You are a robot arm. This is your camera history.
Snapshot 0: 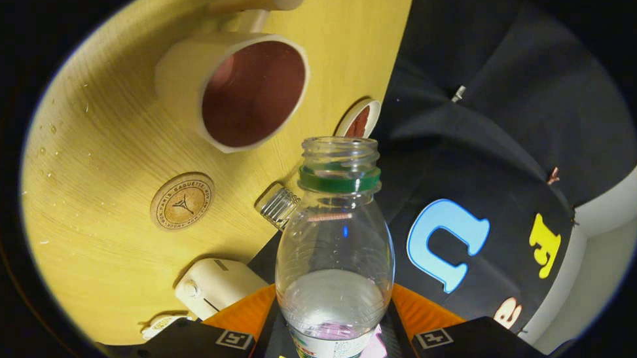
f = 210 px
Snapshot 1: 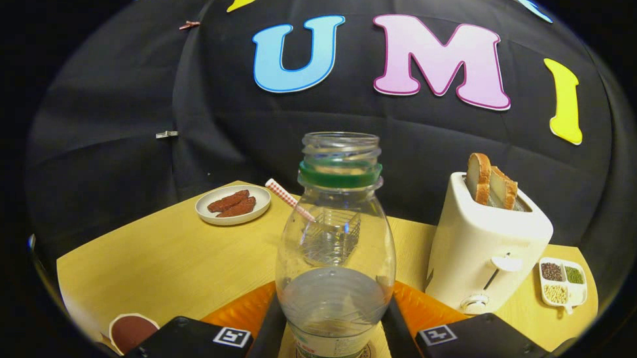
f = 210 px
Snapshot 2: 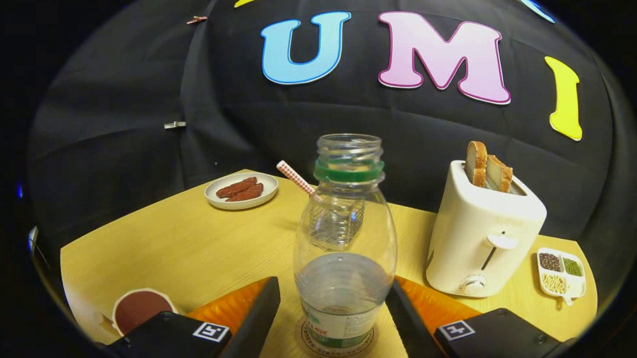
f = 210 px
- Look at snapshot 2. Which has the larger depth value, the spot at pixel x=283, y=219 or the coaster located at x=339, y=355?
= spot at pixel x=283, y=219
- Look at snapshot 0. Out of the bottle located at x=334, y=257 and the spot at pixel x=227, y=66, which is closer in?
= bottle located at x=334, y=257
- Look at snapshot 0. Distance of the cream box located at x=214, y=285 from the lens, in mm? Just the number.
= 269
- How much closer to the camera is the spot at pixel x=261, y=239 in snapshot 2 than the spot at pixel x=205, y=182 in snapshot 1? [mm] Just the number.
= 624
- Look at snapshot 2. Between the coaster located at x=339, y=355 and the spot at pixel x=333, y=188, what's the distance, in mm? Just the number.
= 181
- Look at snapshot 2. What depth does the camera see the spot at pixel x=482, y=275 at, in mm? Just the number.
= 177
